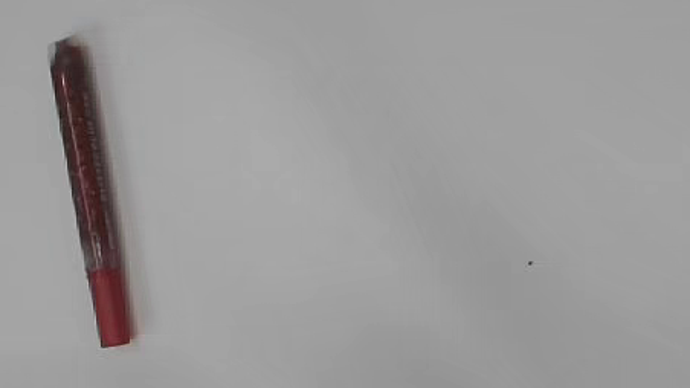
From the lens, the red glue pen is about 311 mm away.
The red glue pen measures 15 mm across.
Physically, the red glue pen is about 129 mm in length.
